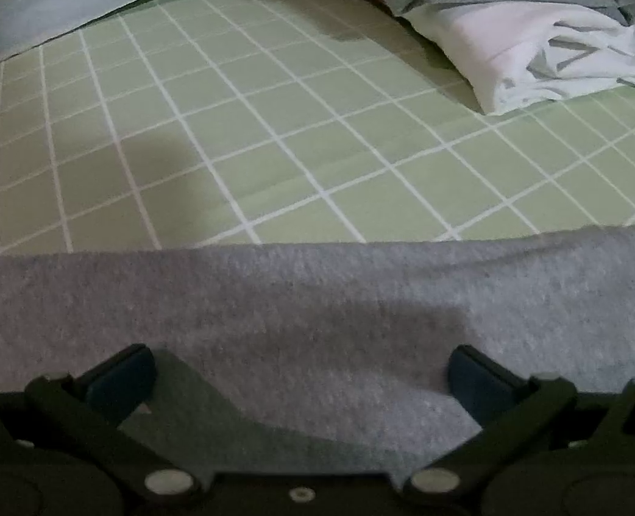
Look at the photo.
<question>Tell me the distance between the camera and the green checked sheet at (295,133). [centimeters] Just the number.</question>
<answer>22.8</answer>
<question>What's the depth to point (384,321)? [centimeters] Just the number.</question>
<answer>16.2</answer>
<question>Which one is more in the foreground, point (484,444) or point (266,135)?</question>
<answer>point (484,444)</answer>
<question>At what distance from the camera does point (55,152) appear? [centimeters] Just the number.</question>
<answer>21.9</answer>
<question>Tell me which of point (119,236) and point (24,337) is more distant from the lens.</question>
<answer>point (119,236)</answer>
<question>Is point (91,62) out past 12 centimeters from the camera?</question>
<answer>yes</answer>
